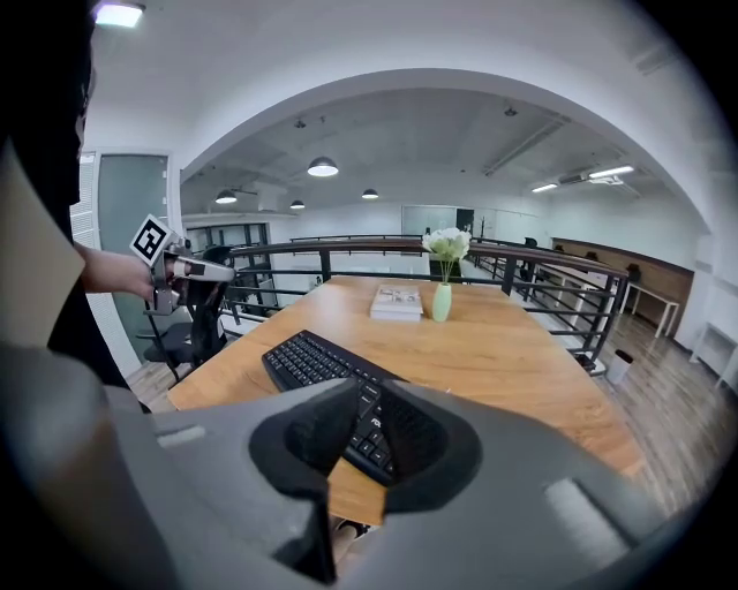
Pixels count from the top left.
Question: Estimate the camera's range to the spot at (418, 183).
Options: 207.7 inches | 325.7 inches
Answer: 207.7 inches

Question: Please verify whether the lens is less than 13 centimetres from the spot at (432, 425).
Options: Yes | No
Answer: Yes

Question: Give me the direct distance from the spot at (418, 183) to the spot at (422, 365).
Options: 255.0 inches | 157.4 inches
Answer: 255.0 inches

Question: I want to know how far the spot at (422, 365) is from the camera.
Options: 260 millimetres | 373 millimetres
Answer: 373 millimetres

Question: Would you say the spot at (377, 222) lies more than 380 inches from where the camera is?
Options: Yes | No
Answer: No

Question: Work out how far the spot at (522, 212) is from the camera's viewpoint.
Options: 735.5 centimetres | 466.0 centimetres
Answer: 466.0 centimetres

